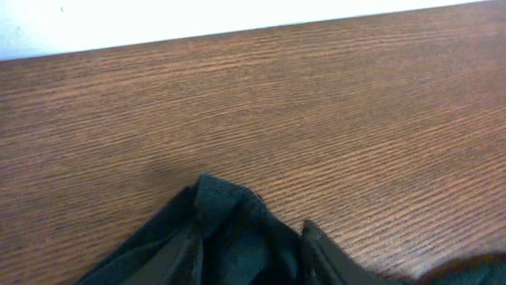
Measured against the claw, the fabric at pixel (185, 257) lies left.
